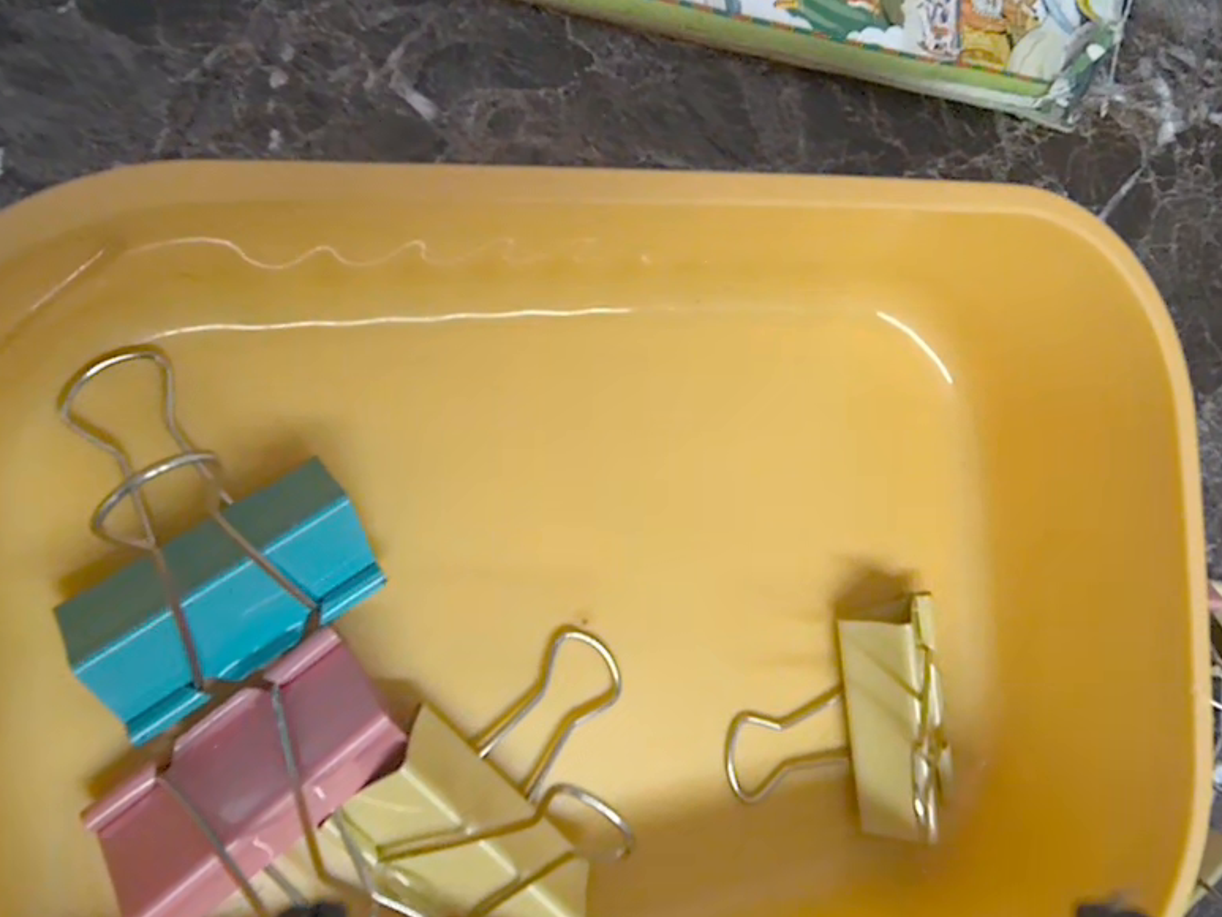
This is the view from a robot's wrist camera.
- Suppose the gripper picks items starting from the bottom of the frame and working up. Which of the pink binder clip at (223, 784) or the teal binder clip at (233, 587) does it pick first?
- The pink binder clip
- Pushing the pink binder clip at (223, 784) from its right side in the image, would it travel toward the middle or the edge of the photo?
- The edge
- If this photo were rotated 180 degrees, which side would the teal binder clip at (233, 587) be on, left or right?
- Right
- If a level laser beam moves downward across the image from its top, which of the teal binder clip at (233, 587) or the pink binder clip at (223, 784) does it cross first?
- The teal binder clip
